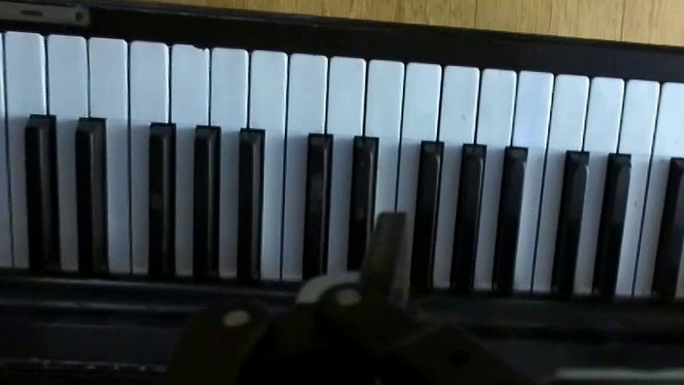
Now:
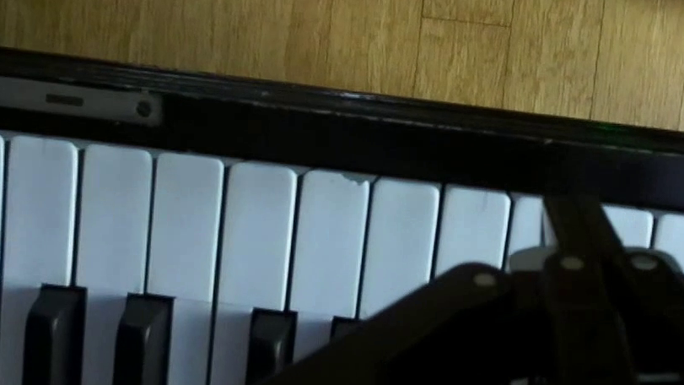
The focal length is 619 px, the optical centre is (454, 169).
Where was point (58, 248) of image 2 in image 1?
[38, 95]
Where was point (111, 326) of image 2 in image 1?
[71, 135]
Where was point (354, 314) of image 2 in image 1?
[208, 123]
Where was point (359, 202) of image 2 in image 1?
[205, 62]
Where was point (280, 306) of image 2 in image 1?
[166, 120]
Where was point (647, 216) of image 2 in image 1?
[363, 61]
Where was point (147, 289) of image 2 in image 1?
[90, 114]
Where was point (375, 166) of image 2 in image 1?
[215, 43]
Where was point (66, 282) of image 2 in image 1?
[44, 113]
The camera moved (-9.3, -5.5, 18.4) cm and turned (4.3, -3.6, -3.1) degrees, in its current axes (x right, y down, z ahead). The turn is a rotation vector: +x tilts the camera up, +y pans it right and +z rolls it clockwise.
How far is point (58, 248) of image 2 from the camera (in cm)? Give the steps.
In image 1: (38, 95)
Lens distortion: small
Without the rotation = (38, 95) rotated by (-4.3, 3.6, 3.1) degrees = (98, 123)
Shift in y = 123 - 248 = -125 px
Pixels from centre = 123 - 169 = -46 px
Depth = (focal length · move down - pixels from centre · move ahead) / shift = (619 · (-5.5) - (-46) · 18.4) / (-125) = (-3404.5 - (-846.4)) / (-125) = -2558.1 / (-125) = 20.5 cm
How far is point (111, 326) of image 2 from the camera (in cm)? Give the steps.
In image 1: (71, 135)
Lens distortion: small
Without the rotation = (71, 135) rotated by (-4.3, 3.6, 3.1) degrees = (125, 163)
Shift in y = 163 - 326 = -163 px
Pixels from centre = 163 - 169 = -6 px
Depth = (focal length · move down - pixels from centre · move ahead) / shift = (619 · (-5.5) - (-6) · 18.4) / (-163) = (-3404.5 - (-110.4)) / (-163) = -3294.1 / (-163) = 20.2 cm
